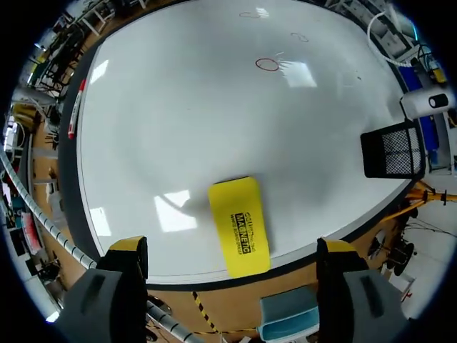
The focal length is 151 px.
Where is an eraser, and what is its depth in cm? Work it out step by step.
Location: (239, 226)
Endpoints: (217, 232), (264, 222)
Size in the image = sqrt((264 - 217)**2 + (232 - 222)**2) = 48 px
Actual size ~ 4.7 cm
Depth = focal length * actual size / size in the image = 151 * 4.7 / 48 = 14.8 cm
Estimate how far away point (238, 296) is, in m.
0.173
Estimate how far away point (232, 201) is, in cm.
14.1
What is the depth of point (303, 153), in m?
0.169
